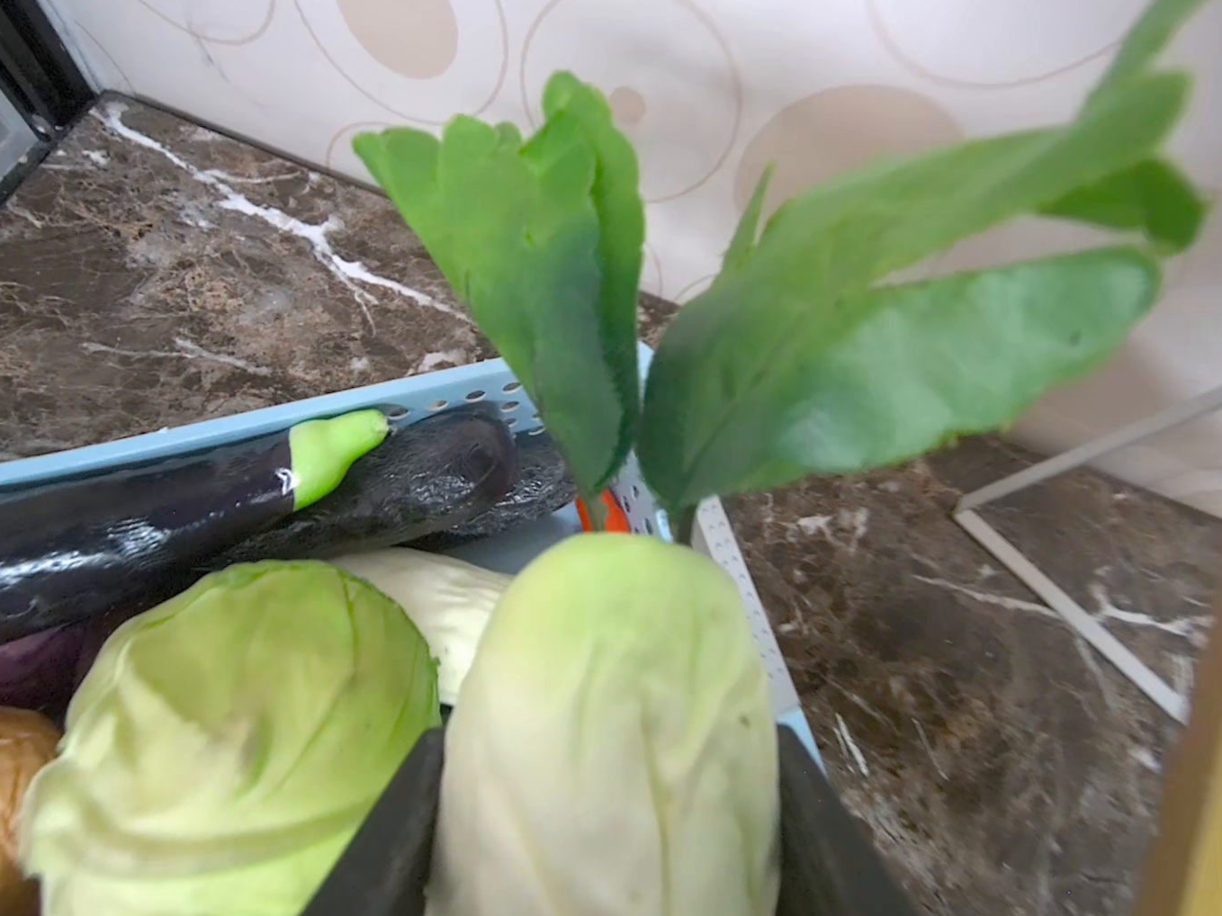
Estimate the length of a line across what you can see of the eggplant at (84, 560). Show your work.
Real span ≈ 4.0 cm
Endpoints: (63, 476), (97, 613)
Apparent span = √((97 - 63)² + (613 - 476)²) = 141 px
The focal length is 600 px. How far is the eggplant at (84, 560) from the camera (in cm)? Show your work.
Distance = focal length × real span / apparent span = 600 × 4.0 / 141 = 17.0 cm
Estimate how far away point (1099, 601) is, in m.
0.34
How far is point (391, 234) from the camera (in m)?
0.34
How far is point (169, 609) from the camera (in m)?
0.15
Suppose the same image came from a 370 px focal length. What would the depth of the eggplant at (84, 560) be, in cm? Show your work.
Distance = focal length × real span / apparent span = 370 × 4.0 / 141 = 10.5 cm
